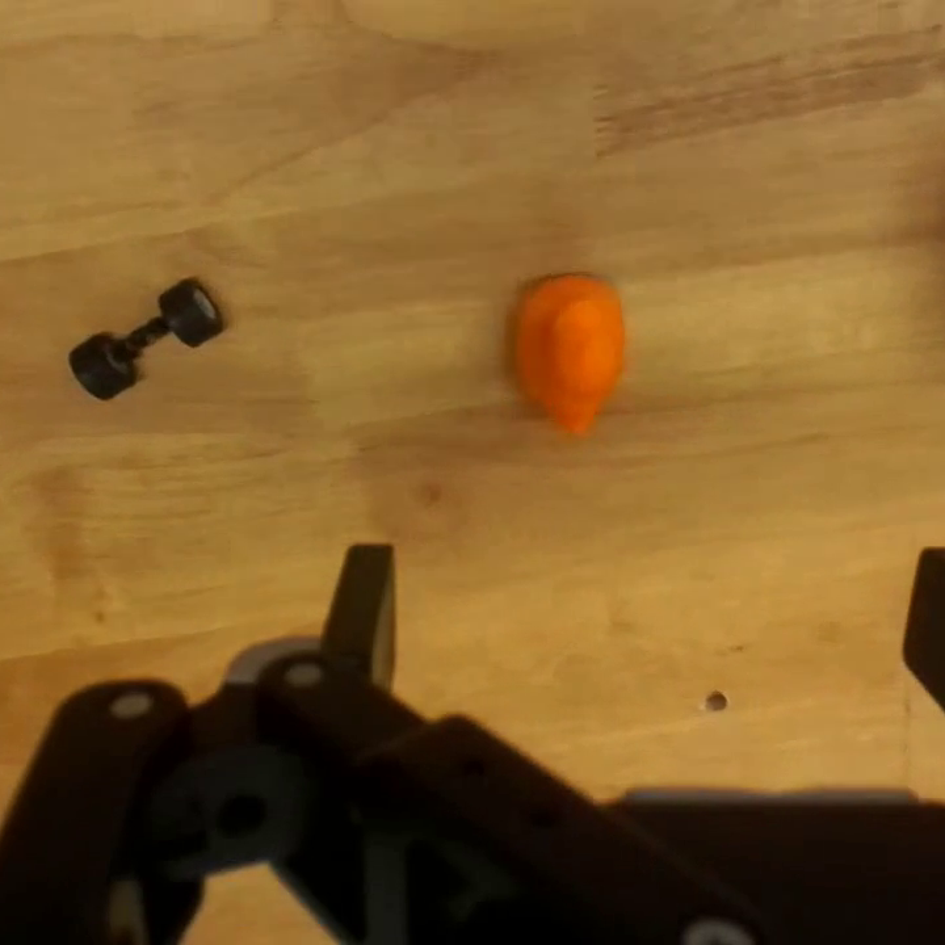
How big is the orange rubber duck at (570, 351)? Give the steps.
Physical span ~ 5.1 cm
Edge pixels: (570, 274), (570, 431)
Span in pixels = 431 - 274 = 157 px
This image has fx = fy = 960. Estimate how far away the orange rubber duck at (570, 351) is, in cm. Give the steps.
Depth = focal length * physical span / span in pixels = 960 * 5.1 / 157 = 31.2 cm
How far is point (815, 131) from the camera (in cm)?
31.5
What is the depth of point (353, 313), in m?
0.339
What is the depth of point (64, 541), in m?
0.375
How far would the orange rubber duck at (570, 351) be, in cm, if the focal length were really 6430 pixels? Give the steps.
Depth = focal length * physical span / span in pixels = 6430 * 5.1 / 157 = 208.9 cm
